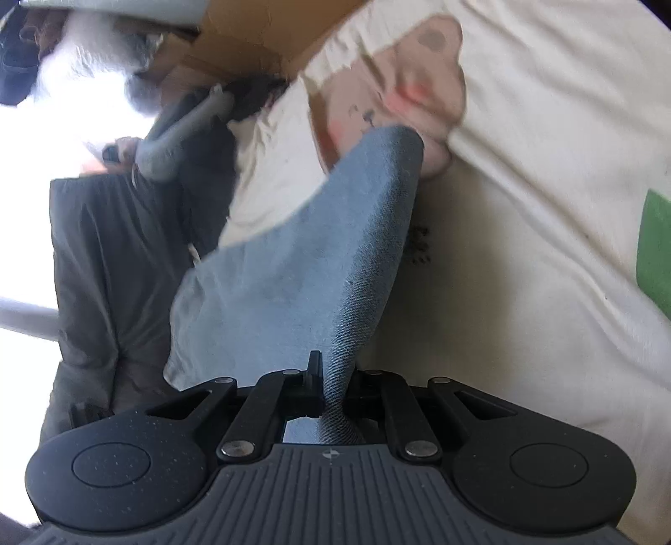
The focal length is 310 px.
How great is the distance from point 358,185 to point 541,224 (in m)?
0.092

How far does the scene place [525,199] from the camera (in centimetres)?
12.7

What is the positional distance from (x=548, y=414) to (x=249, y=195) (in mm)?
468

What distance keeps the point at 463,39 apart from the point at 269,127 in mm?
357

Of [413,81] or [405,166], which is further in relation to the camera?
[413,81]

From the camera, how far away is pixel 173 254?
670mm

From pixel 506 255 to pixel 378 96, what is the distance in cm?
18.8

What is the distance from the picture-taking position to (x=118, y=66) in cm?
44.0

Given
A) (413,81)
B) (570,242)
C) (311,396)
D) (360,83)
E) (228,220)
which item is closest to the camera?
(311,396)

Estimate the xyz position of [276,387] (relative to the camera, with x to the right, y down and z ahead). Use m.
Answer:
(-0.017, 0.030, 0.085)

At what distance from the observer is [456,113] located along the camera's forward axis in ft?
0.554

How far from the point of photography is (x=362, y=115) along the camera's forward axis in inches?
9.92

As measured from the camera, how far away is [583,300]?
0.098m

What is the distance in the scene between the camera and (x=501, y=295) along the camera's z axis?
13.4 cm

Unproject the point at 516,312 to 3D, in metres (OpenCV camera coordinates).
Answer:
(0.083, 0.013, 0.126)

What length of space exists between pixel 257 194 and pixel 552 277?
407 mm

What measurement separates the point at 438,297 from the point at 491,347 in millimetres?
43

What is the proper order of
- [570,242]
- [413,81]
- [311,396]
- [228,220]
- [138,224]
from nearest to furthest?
1. [311,396]
2. [570,242]
3. [413,81]
4. [228,220]
5. [138,224]

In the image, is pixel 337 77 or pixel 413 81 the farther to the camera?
pixel 337 77

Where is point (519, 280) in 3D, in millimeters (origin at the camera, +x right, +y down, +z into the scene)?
(86, -2, 127)

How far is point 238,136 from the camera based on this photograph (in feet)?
1.624

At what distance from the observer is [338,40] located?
32.2 centimetres

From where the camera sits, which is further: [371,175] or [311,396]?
[371,175]
